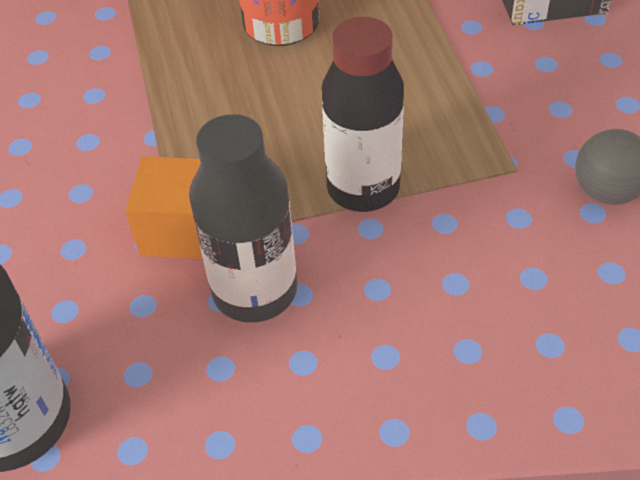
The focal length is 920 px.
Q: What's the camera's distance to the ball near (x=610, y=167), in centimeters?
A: 50.1 centimetres
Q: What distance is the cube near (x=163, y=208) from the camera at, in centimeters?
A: 48.9 centimetres
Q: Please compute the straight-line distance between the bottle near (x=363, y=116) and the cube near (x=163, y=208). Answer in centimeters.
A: 11.6 centimetres
